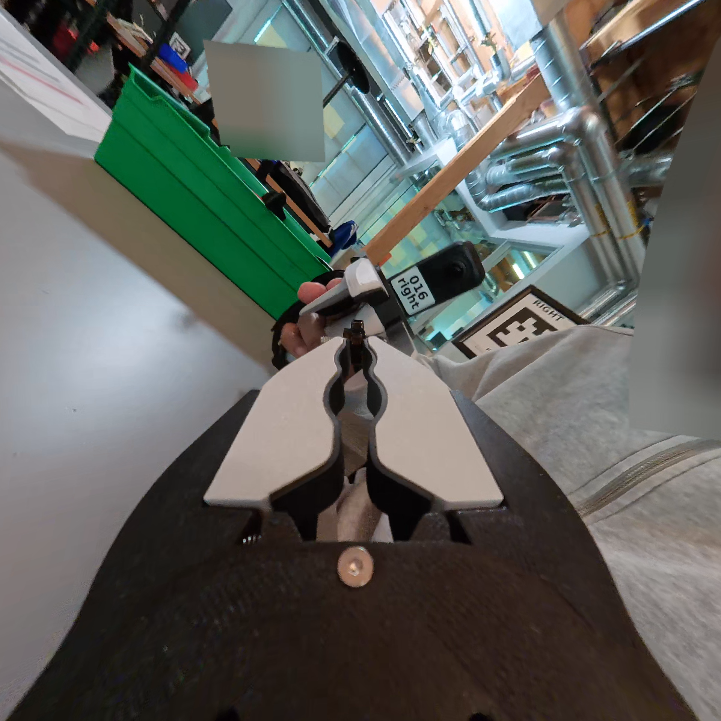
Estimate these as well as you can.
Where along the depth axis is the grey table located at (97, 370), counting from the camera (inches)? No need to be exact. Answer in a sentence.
The depth of the grey table located at (97, 370) is 6 in.
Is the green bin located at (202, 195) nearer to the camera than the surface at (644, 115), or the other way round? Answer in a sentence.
Of the surface at (644, 115) and the green bin located at (202, 195), the one in front from the camera's view is the green bin located at (202, 195).
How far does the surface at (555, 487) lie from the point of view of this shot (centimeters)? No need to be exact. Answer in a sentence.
Measured from the camera, the surface at (555, 487) is 7 cm away.
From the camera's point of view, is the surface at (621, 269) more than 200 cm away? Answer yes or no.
Yes.
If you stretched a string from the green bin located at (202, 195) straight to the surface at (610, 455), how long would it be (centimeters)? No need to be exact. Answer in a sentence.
Between the green bin located at (202, 195) and the surface at (610, 455), the distance is 47 cm.
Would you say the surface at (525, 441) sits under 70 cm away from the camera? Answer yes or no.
Yes.
